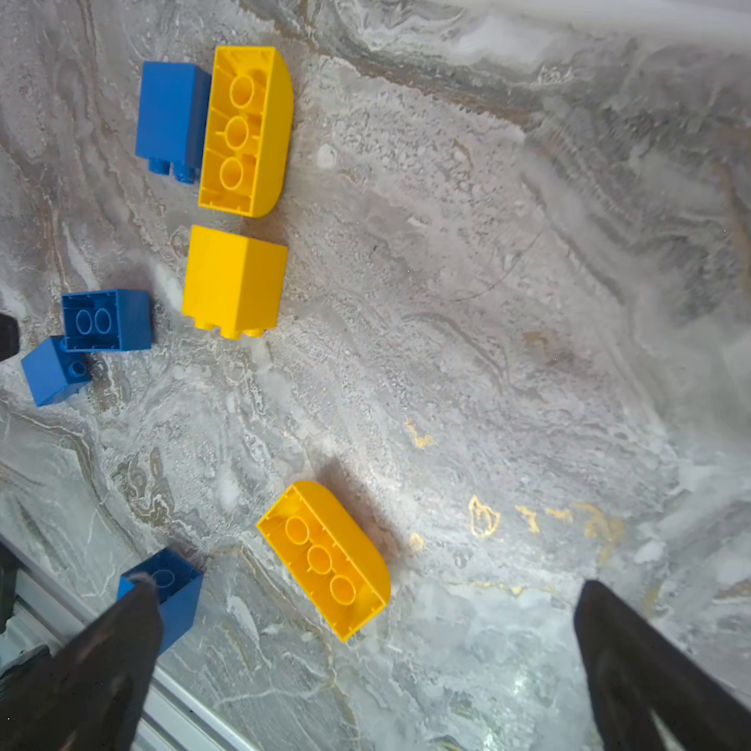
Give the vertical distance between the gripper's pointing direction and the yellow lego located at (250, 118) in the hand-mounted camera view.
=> Up 9.7 cm
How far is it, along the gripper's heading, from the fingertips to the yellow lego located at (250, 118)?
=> 15.2 cm
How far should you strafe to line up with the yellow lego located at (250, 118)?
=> Left 5.1 cm
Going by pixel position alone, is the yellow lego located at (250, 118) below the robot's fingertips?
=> No
